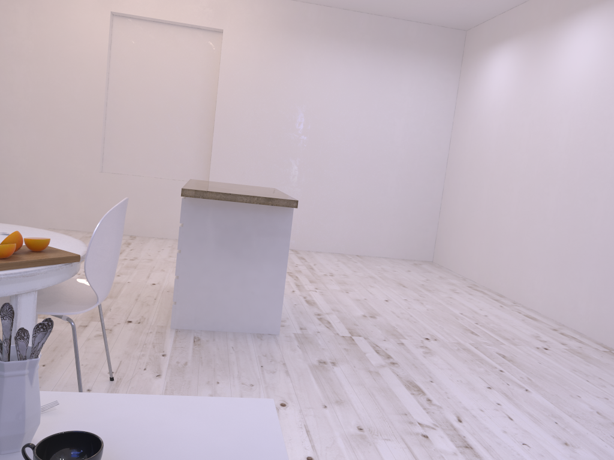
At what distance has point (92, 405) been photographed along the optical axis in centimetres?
86

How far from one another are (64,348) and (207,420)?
2.11m

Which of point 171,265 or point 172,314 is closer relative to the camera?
point 172,314

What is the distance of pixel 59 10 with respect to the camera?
18.9 feet

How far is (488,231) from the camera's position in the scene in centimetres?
564

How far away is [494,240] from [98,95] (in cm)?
460

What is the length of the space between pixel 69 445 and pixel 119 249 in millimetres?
1431

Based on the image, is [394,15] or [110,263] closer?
[110,263]

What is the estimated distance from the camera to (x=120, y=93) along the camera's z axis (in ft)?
20.1

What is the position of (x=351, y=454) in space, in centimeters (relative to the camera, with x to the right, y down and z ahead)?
(17, 84, 198)

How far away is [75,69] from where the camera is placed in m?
5.88

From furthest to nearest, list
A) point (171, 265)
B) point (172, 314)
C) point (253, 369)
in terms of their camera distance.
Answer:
point (171, 265) > point (172, 314) > point (253, 369)

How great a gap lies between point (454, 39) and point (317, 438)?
5800 mm

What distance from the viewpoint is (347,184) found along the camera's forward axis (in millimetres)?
6597

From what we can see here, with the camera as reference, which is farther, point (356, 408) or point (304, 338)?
point (304, 338)

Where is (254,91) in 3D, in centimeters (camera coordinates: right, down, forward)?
(-62, -162, 625)

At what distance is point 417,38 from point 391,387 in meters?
5.05

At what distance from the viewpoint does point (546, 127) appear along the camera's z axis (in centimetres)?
483

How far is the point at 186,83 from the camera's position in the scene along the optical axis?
6235 mm

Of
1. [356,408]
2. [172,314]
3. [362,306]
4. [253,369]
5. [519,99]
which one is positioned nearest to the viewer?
[356,408]

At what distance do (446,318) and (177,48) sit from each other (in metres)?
4.33

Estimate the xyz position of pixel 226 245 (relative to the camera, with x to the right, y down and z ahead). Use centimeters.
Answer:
(-48, 9, 313)

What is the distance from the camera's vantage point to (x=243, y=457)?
0.76m
